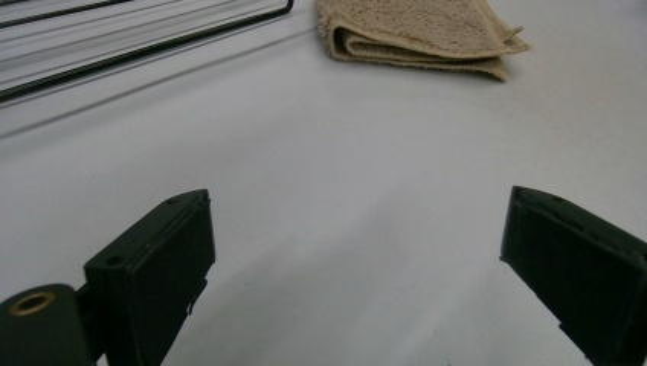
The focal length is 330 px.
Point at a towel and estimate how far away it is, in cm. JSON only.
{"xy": [441, 34], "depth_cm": 21.0}
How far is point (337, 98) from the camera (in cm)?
18.7
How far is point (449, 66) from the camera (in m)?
0.209
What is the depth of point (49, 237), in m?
0.122
